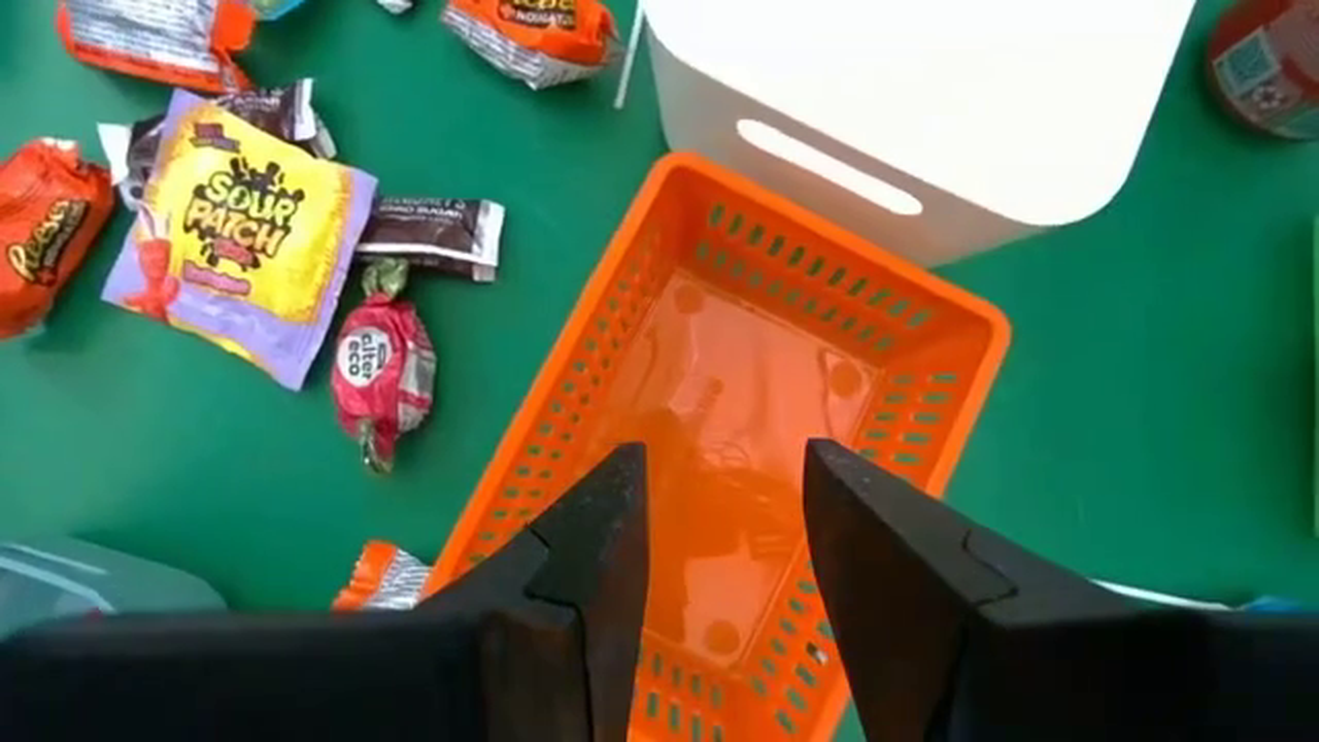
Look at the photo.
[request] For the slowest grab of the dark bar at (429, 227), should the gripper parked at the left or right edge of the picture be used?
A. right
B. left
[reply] A.
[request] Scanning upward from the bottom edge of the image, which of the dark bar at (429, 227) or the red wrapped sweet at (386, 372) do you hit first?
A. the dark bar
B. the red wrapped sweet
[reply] B.
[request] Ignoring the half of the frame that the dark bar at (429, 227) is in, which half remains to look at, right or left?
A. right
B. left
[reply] A.
